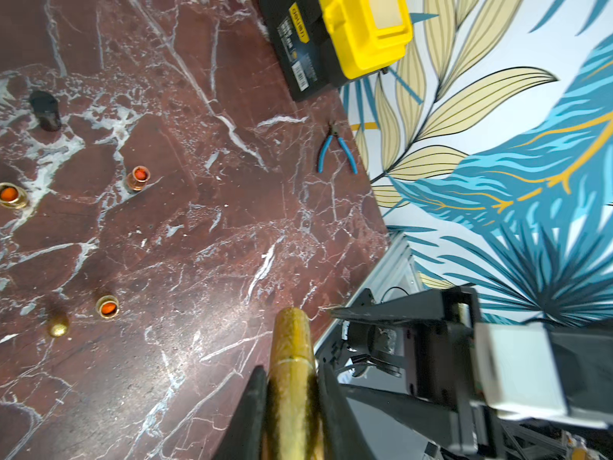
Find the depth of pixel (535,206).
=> Maybe 20.6 inches.
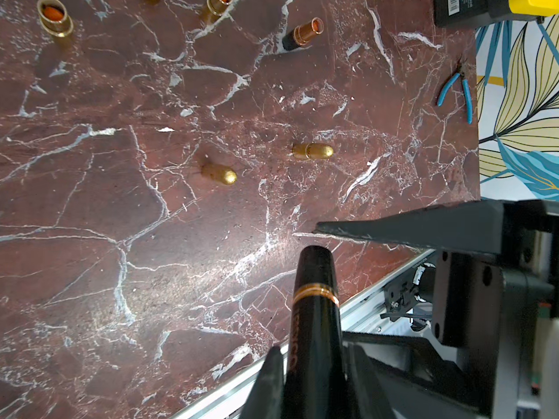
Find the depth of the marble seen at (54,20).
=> Maybe 8.9 inches.
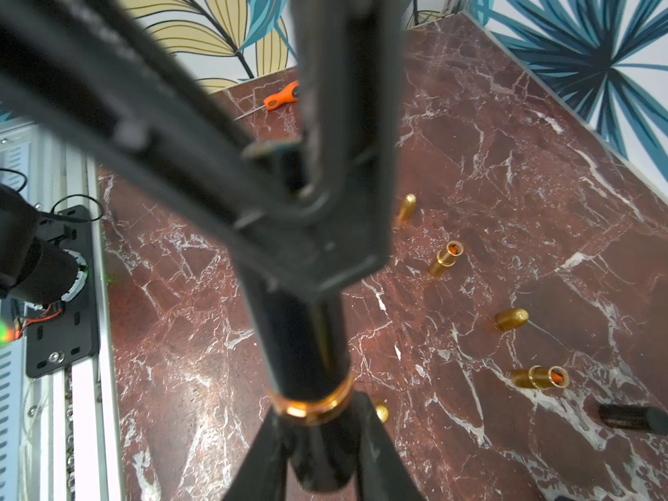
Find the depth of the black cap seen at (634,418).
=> Maybe 10.6 inches.
